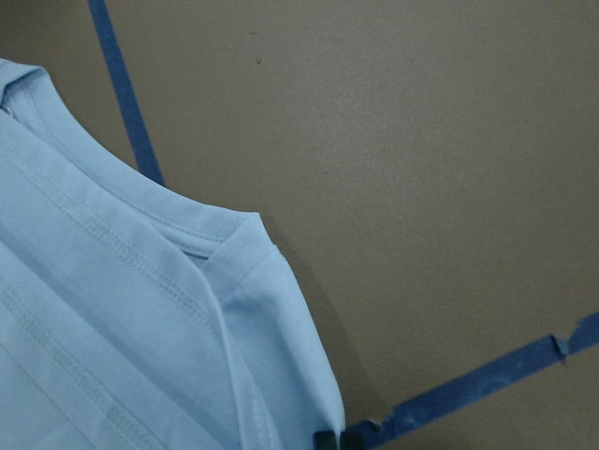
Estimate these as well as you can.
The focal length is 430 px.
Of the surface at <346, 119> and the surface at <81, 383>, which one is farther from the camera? surface at <346, 119>
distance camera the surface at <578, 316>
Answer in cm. 16.8
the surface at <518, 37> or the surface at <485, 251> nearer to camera surface at <485, 251>
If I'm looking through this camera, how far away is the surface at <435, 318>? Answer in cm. 17.5
